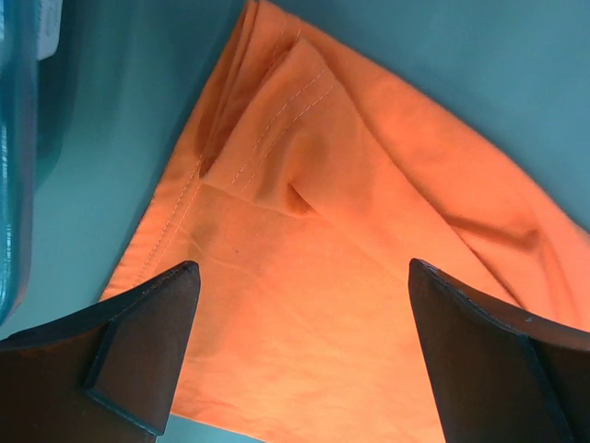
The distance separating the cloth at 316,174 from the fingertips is 4.6 cm.
